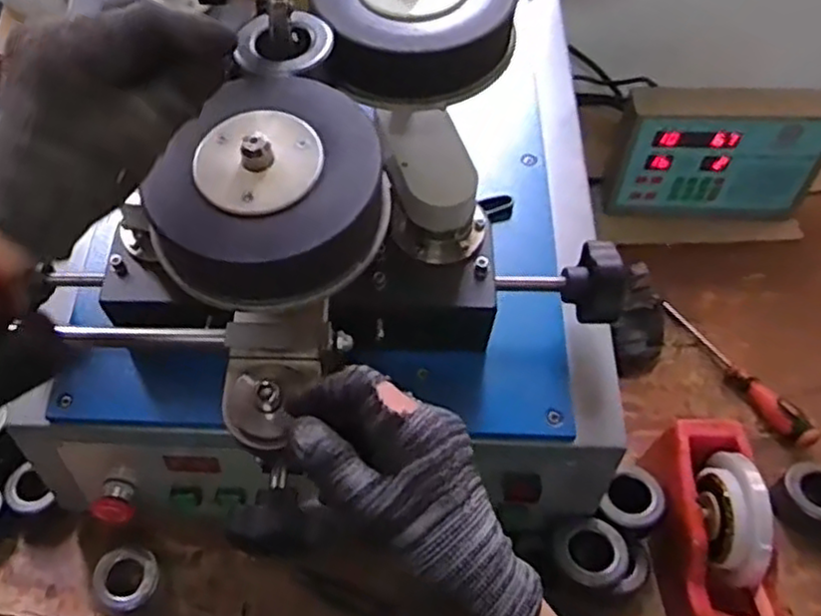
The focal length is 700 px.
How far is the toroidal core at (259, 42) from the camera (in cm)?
43.4
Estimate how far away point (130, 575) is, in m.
0.638
